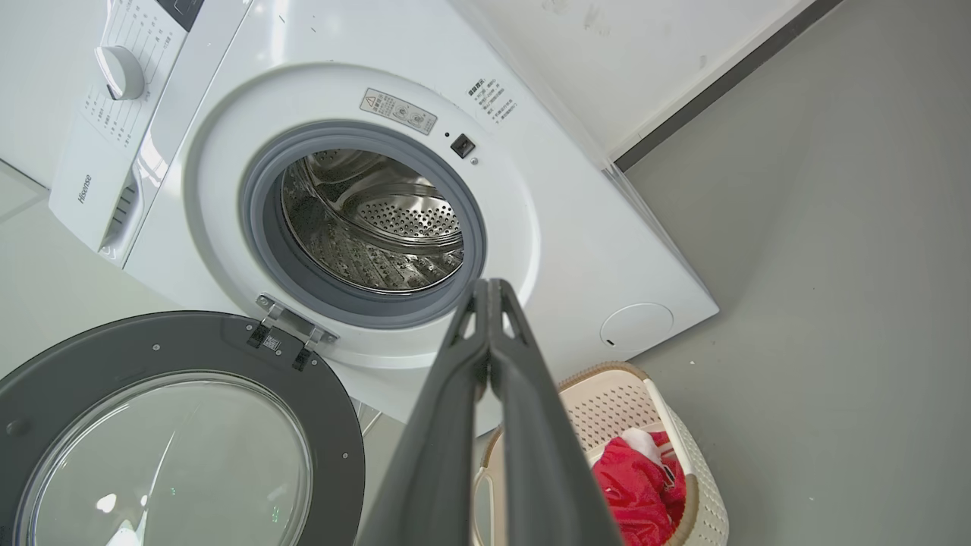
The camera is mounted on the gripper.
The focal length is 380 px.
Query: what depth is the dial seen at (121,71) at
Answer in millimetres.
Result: 387mm.
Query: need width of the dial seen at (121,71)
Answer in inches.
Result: 1.5in.
